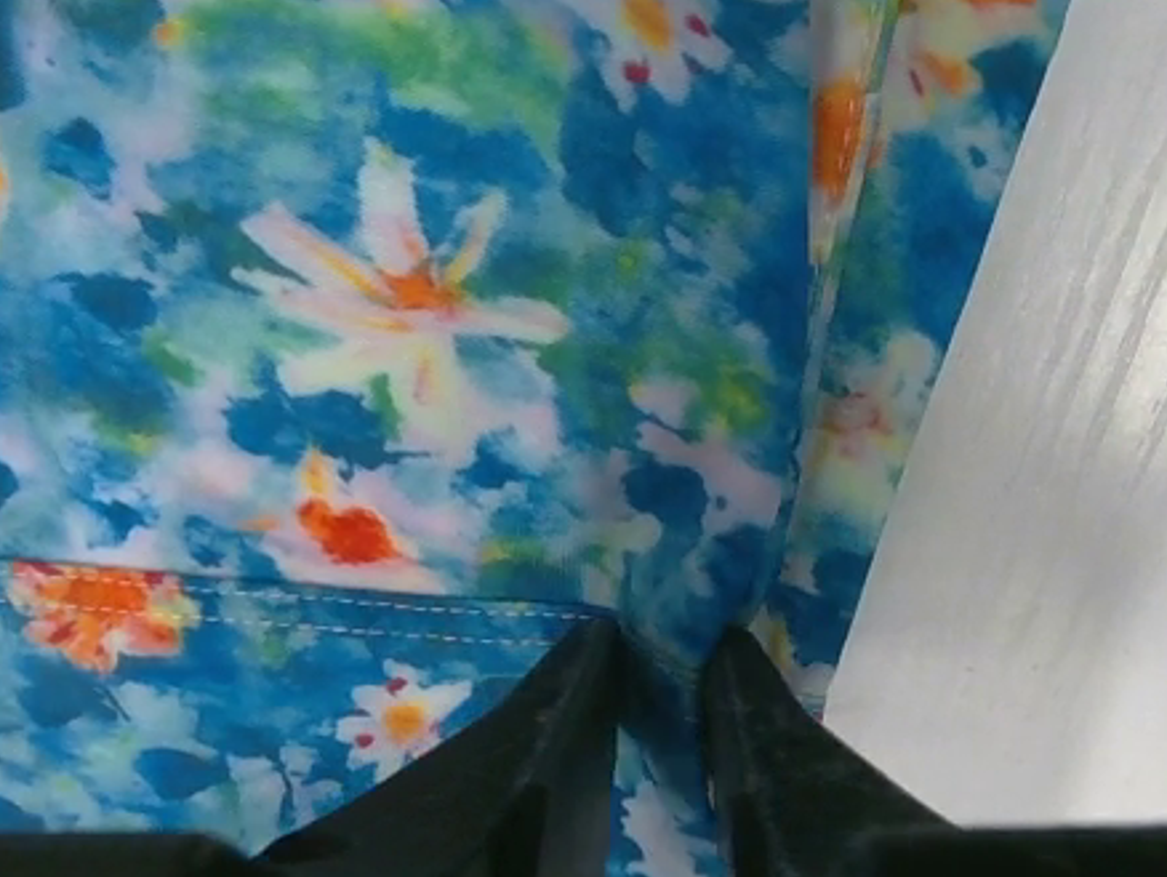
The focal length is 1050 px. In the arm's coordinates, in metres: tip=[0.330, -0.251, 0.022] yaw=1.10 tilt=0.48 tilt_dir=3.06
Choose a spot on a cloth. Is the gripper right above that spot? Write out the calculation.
Cloth: pixel (385, 275)
Spot straight below the gripper: (662, 643)
Error right in the image: about -0.027 m
Error up in the image: about 0.055 m
Image right, in the arm's axes = (cos(yaw), sin(yaw)) = (cos(1.10), sin(1.10)) = (0.454, 0.891)
Image up, in the arm's axes = (-sin(yaw), cos(yaw)) = (-0.891, 0.454)
Move = error right * image right + error up * image up = -0.027 * (0.454, 0.891) + 0.055 * (-0.891, 0.454) = (-0.061, 0.001) m
Target = tip + move = (0.330, -0.251) + (-0.061, 0.001) = (0.269, -0.250) m
Distance to move = sqrt((-0.061)^2 + 0.001^2) = 0.061 m
Lined up (within 0.02 m)? 0.061 >= 0.02, so no
